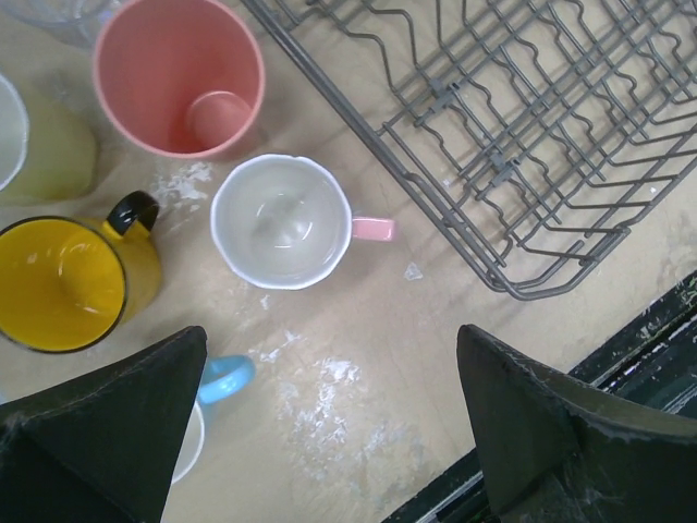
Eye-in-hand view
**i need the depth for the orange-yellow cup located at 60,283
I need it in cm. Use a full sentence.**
From the viewpoint of this photo, the orange-yellow cup located at 60,283 is 33.3 cm away.

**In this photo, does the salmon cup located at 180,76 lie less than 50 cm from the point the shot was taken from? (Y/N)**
Y

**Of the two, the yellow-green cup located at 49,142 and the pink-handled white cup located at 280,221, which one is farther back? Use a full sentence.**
Of the yellow-green cup located at 49,142 and the pink-handled white cup located at 280,221, the camera is farther from the pink-handled white cup.

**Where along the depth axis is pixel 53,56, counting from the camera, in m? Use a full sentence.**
From where the picture was taken, pixel 53,56 is about 0.326 m away.

